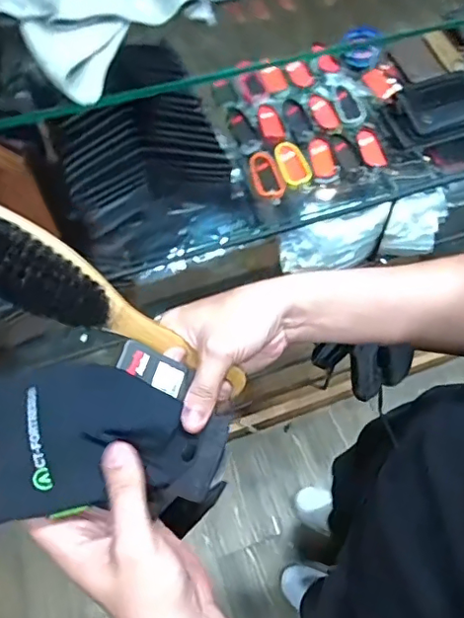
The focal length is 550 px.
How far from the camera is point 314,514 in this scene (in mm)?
1329

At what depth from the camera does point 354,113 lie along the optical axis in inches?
35.80

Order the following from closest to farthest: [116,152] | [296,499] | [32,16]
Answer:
1. [32,16]
2. [116,152]
3. [296,499]

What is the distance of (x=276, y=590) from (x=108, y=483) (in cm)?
120.7

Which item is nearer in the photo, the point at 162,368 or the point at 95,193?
the point at 162,368

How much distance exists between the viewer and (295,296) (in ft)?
1.327

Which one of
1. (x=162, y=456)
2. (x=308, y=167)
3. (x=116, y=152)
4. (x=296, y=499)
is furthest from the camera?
(x=296, y=499)

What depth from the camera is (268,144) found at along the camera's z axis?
0.862 m

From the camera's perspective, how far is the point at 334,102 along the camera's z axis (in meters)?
0.916

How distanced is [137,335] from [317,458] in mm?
1220

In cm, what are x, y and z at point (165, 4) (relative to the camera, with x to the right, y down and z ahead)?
(-6.2, -28.7, 54.3)

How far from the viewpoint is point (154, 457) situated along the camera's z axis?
0.356 meters

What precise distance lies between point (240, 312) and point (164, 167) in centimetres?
41.7

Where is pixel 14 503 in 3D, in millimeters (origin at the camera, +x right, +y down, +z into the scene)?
(-123, 112, 314)

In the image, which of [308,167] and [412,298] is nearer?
[412,298]

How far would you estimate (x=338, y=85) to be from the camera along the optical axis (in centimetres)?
94.8

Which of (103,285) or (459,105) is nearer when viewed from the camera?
(103,285)

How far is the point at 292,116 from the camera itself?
86.9cm

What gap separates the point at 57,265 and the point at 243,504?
1.257m

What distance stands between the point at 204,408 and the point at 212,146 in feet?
1.534

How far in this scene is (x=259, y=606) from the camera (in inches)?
53.20

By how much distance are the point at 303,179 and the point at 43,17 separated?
42.1 centimetres

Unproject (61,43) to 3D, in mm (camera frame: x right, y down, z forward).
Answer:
(-153, -238, 521)
